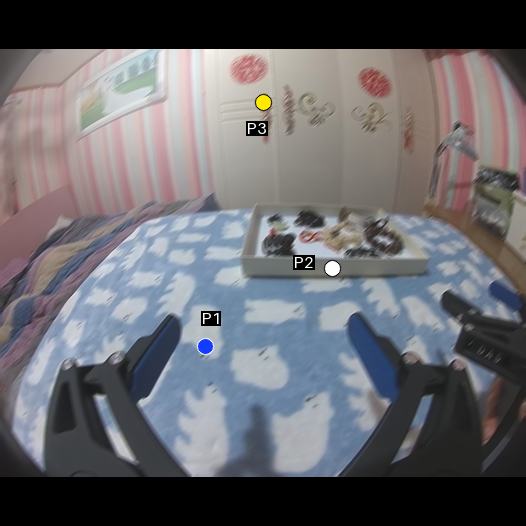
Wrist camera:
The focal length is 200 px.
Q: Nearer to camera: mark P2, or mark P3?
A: mark P2
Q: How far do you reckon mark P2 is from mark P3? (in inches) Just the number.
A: 41.6
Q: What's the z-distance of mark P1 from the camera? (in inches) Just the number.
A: 8.0
